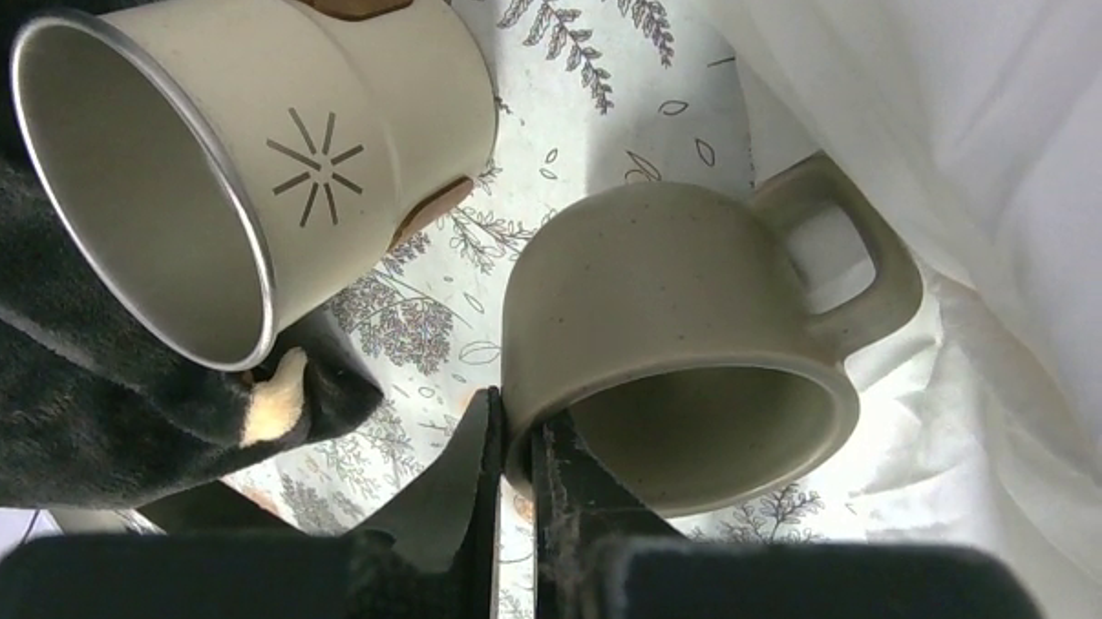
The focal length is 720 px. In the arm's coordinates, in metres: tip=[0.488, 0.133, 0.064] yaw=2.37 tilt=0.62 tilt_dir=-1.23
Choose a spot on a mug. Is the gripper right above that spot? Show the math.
Mug: pixel (656, 318)
Spot straight below the gripper: (637, 271)
Error right in the image ≈ 0.029 m
Error up in the image ≈ 0.033 m (as if seen from straight overhead; perspective puts the point's pixel below the landing spot)
Image right, in the arm's axes = (cos(yaw), sin(yaw)) = (cos(2.37), sin(2.37)) = (-0.717, 0.697)
Image up, in the arm's axes = (-sin(yaw), cos(yaw)) = (-0.697, -0.717)
Move = error right × image right + error up × image up = 0.029 × (-0.717, 0.697) + 0.033 × (-0.697, -0.717) = (-0.044, -0.003) m
New position = tip + move = (0.488, 0.133) + (-0.044, -0.003) = (0.444, 0.130) m
Length of the move = √((-0.044)² + (-0.003)²) = 0.044 m
Lined up (within 0.02 m)? 0.044 ≥ 0.02, so no
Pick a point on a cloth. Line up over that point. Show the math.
Cloth: pixel (905, 4)
Spot straight below the gripper: (637, 271)
Error right in the image ≈ 0.053 m
Error up in the image ≈ 0.084 m
Image right, in the arm's axes = (cos(yaw), sin(yaw)) = (cos(2.37), sin(2.37)) = (-0.717, 0.697)
Image up, in the arm's axes = (-sin(yaw), cos(yaw)) = (-0.697, -0.717)
Move = error right × image right + error up × image up = 0.053 × (-0.717, 0.697) + 0.084 × (-0.697, -0.717) = (-0.097, -0.023) m
New position = tip + move = (0.488, 0.133) + (-0.097, -0.023) = (0.391, 0.110) m
Length of the move = √((-0.097)² + (-0.023)²) = 0.100 m
Already lined up (within 0.02 m)? 0.100 ≥ 0.02, so no
